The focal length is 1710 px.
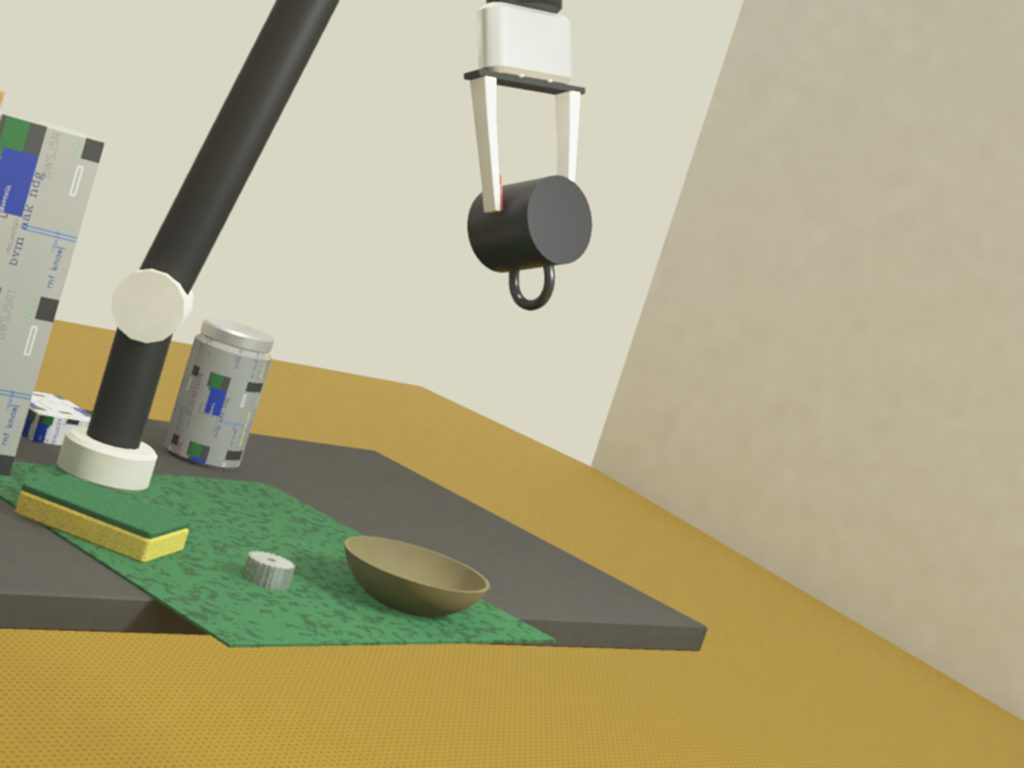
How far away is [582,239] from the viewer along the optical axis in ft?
4.89

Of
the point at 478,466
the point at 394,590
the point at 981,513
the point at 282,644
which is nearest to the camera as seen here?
the point at 282,644

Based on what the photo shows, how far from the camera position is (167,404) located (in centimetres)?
552.5

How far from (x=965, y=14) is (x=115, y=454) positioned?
4.85 meters

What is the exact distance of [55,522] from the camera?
4.282 feet

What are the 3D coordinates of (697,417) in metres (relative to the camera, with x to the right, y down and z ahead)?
(0.711, 0.128, 6.545)

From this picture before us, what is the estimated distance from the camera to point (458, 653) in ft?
12.40

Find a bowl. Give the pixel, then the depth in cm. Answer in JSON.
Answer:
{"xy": [415, 569], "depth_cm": 146.2}

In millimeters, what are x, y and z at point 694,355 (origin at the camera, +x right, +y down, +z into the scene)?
(711, -111, 6646)

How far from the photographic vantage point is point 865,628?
552.4cm

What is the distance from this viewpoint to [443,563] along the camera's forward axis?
1464 millimetres

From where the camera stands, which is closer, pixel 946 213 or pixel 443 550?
pixel 443 550

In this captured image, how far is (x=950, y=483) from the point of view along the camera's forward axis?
5359 mm

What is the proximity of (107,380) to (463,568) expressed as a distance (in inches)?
13.77

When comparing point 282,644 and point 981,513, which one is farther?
point 981,513

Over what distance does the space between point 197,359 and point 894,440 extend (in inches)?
166.94

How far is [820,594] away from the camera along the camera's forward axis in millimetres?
5755

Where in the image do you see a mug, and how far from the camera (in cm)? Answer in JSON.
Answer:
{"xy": [531, 232], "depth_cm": 145.1}

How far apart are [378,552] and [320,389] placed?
541.2cm
